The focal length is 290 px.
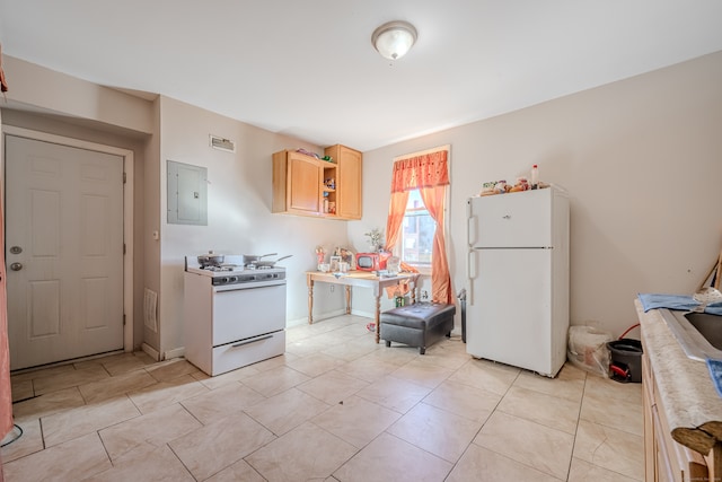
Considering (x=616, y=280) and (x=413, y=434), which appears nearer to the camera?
(x=413, y=434)

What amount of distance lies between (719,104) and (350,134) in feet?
11.4

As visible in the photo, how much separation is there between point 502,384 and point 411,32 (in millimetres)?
2780

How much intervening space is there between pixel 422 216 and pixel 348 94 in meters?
1.90

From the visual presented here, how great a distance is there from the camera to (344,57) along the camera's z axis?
7.66 feet

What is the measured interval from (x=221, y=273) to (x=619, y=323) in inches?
144

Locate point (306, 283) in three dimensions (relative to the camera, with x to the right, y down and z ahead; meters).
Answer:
(-0.80, 0.63, 4.30)

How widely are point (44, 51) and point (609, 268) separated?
5115mm

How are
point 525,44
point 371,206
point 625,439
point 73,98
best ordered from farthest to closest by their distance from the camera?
point 371,206 → point 73,98 → point 525,44 → point 625,439

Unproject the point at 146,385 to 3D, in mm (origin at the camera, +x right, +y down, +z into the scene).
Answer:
(-1782, 1197, 2430)

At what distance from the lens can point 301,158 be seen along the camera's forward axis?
3.88m

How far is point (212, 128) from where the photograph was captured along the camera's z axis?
3.32 metres

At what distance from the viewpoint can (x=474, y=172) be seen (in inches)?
140

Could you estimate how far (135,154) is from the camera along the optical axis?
3281 mm

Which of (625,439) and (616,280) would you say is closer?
(625,439)

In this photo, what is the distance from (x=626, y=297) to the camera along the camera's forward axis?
8.73ft

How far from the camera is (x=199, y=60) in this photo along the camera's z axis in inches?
94.3

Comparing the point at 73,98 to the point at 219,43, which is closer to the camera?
the point at 219,43

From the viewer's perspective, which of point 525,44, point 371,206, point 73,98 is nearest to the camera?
point 525,44

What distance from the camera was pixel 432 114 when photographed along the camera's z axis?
339 cm

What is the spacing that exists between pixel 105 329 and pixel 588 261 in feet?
16.4

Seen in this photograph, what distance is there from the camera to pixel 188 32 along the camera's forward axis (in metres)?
2.08

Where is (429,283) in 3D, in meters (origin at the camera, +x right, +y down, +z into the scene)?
(0.93, 0.58, 3.98)
